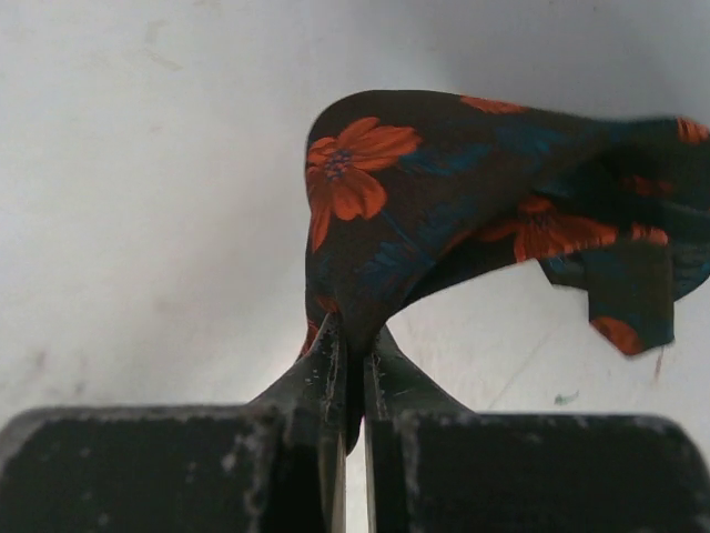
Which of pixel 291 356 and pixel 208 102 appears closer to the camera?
pixel 208 102

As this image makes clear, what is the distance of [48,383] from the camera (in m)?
0.246

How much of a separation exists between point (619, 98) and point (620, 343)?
10.8cm

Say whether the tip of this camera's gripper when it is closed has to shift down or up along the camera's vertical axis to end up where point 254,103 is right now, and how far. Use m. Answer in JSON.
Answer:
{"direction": "up", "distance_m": 0.084}

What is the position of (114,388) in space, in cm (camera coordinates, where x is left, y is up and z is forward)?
(12.4, -6.3, 24.6)

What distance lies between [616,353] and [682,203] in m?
0.083

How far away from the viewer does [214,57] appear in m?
0.186

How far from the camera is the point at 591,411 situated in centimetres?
24.4

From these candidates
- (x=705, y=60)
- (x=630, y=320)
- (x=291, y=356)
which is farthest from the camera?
(x=291, y=356)

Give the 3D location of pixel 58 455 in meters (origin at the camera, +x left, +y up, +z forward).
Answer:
(0.021, -0.013, 0.033)

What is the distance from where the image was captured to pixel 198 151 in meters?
0.200

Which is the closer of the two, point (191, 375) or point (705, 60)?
point (705, 60)

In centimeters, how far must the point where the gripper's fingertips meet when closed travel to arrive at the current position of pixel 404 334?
8.6

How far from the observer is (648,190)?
0.181m

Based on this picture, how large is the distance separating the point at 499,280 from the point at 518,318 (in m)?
0.022

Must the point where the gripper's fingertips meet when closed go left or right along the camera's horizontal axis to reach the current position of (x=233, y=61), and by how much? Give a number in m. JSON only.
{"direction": "left", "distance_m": 0.048}

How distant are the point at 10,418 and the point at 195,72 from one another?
0.210m

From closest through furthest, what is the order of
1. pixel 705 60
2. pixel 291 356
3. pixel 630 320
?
pixel 705 60
pixel 630 320
pixel 291 356

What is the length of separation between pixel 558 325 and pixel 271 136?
158mm

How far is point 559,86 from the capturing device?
0.614 feet

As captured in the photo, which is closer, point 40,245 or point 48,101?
point 48,101

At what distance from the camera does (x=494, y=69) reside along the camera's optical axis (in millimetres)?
185

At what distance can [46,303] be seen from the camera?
229 mm

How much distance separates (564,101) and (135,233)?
0.191 meters

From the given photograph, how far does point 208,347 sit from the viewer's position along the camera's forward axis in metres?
0.235

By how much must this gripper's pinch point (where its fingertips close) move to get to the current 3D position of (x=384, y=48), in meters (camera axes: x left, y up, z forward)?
(-0.011, 0.102, 0.034)

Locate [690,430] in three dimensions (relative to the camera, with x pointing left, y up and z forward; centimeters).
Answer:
(-17.7, -8.6, 24.7)
